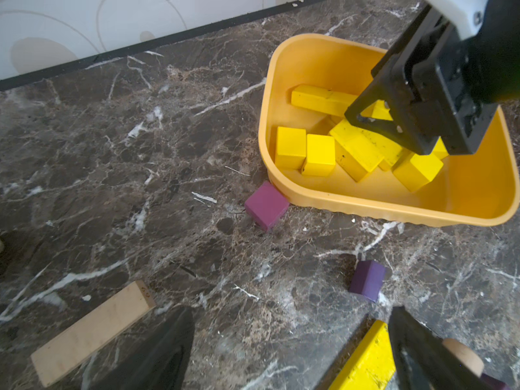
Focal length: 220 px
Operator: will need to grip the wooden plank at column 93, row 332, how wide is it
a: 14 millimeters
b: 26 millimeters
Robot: b
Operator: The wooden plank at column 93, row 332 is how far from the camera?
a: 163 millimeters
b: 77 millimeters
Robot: a
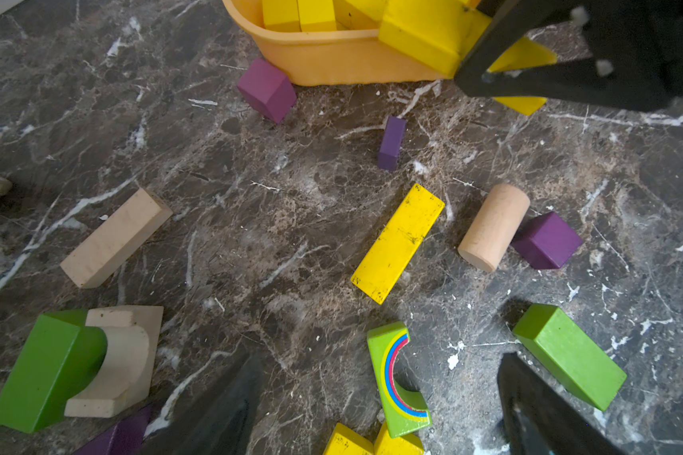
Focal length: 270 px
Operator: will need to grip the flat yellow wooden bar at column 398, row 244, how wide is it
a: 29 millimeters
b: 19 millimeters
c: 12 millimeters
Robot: a
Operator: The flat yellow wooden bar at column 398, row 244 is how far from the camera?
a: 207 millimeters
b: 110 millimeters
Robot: a
